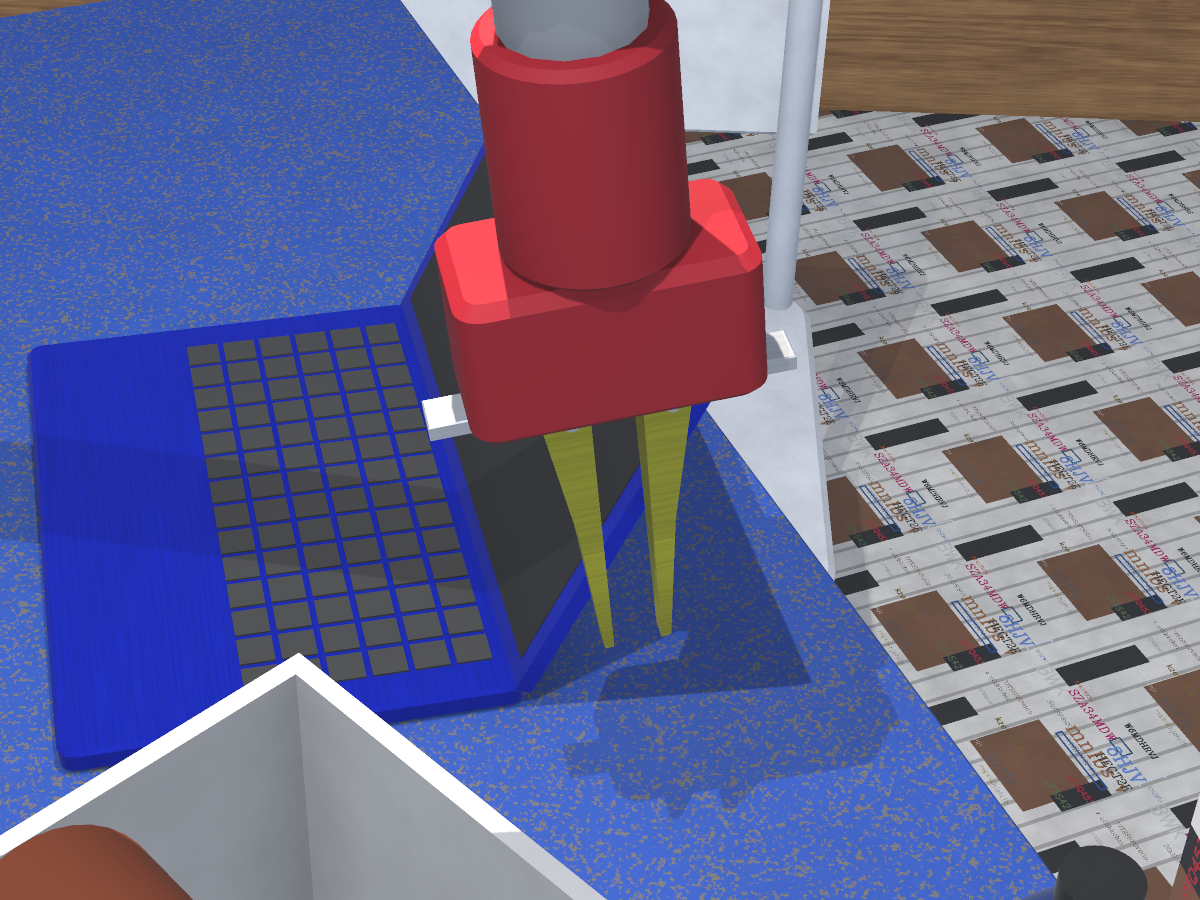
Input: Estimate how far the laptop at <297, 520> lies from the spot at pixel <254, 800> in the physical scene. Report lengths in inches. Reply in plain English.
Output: The straight-line distance between the spot at pixel <254, 800> and the laptop at <297, 520> is 11.9 inches.
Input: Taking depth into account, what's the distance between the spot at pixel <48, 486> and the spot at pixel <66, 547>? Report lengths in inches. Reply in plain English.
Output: Taking depth into account, the spot at pixel <48, 486> and the spot at pixel <66, 547> are 1.9 inches apart.
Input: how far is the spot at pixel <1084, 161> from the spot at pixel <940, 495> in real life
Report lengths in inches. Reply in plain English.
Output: A string stretched from the spot at pixel <940, 495> to the spot at pixel <1084, 161> would measure 31.0 inches.
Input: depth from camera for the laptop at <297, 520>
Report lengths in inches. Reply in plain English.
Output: The depth of the laptop at <297, 520> is 42.3 inches.
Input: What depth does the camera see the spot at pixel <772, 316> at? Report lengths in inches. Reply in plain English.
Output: The distance from the camera to the spot at pixel <772, 316> is 78.8 inches.
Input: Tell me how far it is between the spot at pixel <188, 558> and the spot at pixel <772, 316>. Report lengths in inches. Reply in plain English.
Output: The direct distance between the spot at pixel <188, 558> and the spot at pixel <772, 316> works out to 40.4 inches.
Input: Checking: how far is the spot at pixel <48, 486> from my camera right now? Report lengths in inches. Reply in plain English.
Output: The distance between the lens and the spot at pixel <48, 486> is 42.9 inches.
